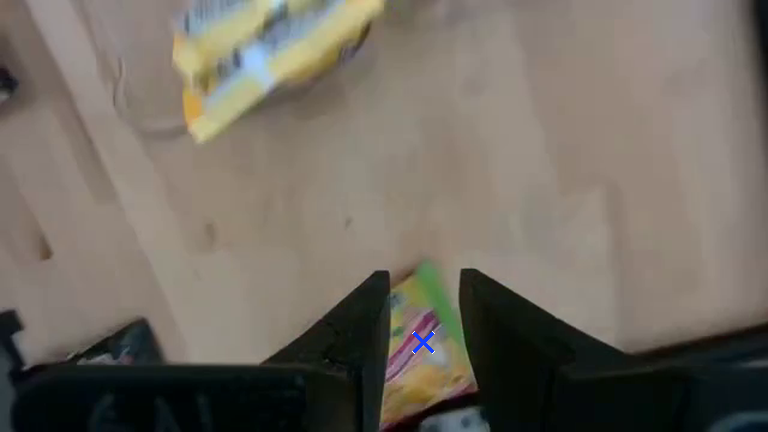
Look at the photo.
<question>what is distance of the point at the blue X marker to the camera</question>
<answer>about 13.4 in</answer>
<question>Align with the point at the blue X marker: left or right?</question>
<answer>right</answer>
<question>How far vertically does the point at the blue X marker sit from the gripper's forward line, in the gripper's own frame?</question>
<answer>6.6 in down</answer>
